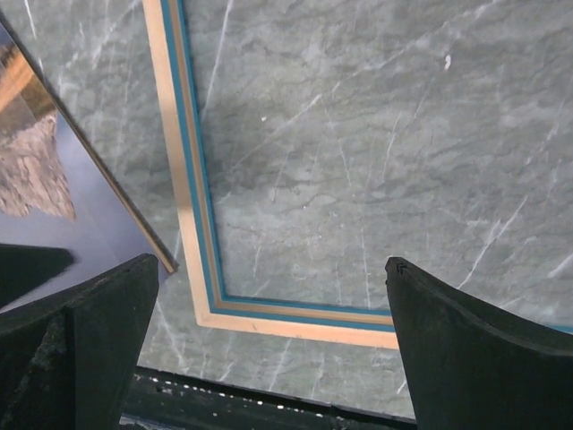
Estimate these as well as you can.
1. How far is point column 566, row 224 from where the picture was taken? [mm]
246 mm.
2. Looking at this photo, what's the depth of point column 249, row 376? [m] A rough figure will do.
0.37 m.
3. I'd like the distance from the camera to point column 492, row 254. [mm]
266 mm.
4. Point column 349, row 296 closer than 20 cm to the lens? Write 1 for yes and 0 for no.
0
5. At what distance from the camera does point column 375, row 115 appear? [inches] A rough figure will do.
10 in.
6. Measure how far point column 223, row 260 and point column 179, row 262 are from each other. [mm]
47 mm.
